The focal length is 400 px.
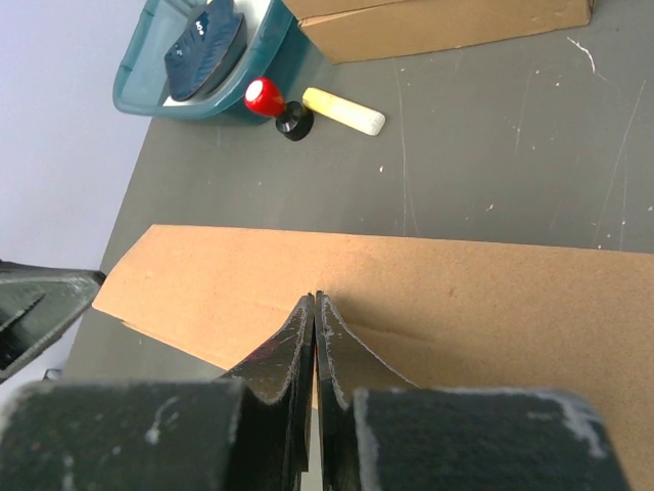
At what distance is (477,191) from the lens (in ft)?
1.051

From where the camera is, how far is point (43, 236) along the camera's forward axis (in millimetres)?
658

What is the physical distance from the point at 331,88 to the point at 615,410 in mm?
426

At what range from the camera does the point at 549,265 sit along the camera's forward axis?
0.122 meters

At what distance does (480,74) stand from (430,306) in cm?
29.2

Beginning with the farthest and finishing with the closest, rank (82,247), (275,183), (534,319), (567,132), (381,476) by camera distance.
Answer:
(82,247), (275,183), (567,132), (534,319), (381,476)

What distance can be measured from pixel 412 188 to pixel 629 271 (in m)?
0.254

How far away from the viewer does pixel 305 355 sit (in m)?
0.090

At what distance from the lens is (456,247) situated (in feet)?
0.457

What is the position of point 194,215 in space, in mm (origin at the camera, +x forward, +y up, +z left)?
(554, 47, 183)

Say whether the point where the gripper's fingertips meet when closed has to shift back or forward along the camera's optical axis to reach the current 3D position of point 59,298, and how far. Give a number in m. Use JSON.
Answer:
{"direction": "forward", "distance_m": 0.098}

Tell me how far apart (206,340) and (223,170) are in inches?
15.87

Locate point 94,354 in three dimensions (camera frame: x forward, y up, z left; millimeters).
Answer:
(624, -166, 366)

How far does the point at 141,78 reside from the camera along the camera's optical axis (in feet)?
2.123

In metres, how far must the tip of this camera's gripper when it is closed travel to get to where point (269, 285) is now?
0.031

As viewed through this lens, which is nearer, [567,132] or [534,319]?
[534,319]

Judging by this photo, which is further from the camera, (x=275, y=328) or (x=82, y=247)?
(x=82, y=247)

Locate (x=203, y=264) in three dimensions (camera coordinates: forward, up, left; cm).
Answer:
(20.4, -0.8, 6.3)

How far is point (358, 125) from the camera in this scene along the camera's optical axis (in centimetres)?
40.3

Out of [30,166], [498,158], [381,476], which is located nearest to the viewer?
[381,476]

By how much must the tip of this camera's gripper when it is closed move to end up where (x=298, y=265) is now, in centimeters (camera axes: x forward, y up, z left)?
(2.0, 1.3, 0.8)

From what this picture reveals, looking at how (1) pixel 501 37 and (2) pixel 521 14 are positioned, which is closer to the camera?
(2) pixel 521 14

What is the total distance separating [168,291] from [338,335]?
0.441ft

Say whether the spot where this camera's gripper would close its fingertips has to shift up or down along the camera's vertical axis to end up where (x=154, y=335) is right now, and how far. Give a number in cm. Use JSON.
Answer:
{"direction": "down", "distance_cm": 2.2}

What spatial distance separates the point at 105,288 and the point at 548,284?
0.755 ft

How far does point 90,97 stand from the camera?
2.223 feet

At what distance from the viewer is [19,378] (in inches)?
26.22
